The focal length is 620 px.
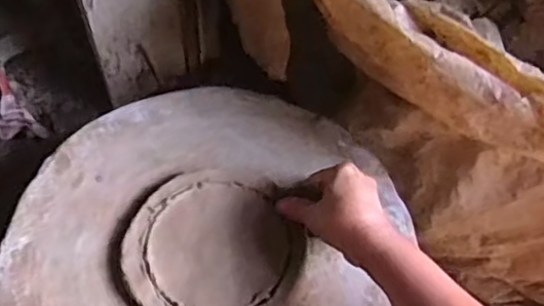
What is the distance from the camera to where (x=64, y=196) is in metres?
0.558

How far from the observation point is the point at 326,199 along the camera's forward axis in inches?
18.94

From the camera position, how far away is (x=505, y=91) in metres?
0.442

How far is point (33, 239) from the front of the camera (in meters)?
0.535

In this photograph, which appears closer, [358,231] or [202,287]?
[358,231]

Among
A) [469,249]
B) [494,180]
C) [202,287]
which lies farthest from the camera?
[469,249]

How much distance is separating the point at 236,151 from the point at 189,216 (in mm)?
87

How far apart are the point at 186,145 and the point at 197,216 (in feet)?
0.280

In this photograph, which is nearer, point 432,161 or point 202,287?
point 202,287

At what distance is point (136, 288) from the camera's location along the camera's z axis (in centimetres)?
50.4

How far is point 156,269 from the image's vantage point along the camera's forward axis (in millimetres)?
516

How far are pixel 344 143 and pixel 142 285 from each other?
0.234 meters

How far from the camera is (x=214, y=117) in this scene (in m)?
0.620

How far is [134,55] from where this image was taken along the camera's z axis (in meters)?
0.716

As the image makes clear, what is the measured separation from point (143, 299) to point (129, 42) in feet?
1.038

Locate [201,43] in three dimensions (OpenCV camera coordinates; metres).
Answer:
(-0.086, -0.134, 0.759)

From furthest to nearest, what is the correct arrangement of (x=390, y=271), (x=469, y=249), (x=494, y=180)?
1. (x=469, y=249)
2. (x=494, y=180)
3. (x=390, y=271)

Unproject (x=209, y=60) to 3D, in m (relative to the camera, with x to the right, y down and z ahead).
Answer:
(-0.078, -0.117, 0.783)

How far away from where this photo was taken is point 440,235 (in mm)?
660

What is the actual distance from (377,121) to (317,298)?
18.2 centimetres

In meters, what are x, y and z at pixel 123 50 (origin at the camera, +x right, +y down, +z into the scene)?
(-0.167, -0.115, 0.702)

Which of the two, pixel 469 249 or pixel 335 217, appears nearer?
pixel 335 217

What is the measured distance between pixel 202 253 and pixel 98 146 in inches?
5.98
